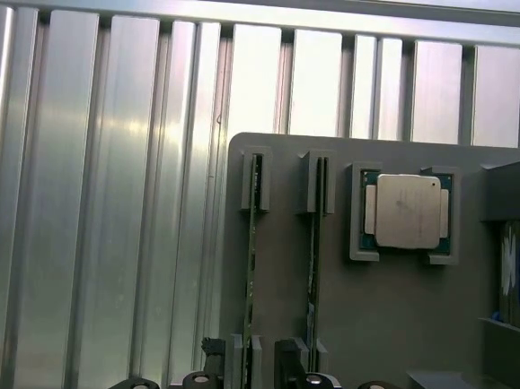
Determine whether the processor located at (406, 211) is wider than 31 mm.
yes

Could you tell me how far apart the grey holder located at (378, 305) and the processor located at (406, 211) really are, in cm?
5.9

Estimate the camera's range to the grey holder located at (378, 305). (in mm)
214

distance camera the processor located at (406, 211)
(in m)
0.203

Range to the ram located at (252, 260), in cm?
20.3

